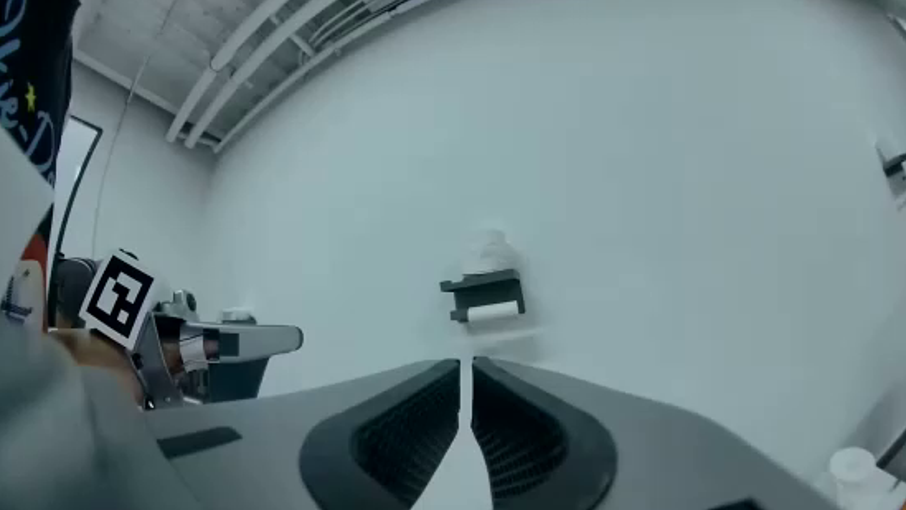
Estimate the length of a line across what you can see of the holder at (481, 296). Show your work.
Real size ≈ 16.8 cm
Opposite edges: (453, 300), (522, 288)
Size in pixels = √((522 − 453)² + (300 − 288)²) = 70 px
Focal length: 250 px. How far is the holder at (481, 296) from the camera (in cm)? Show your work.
Depth = focal length × real size / size in pixels = 250 × 16.8 / 70 = 60.0 cm
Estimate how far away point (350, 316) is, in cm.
69.7
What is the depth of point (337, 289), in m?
0.737
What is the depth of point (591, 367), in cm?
46.6
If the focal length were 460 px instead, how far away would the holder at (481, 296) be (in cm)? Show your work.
Depth = focal length × real size / size in pixels = 460 × 16.8 / 70 = 110.4 cm
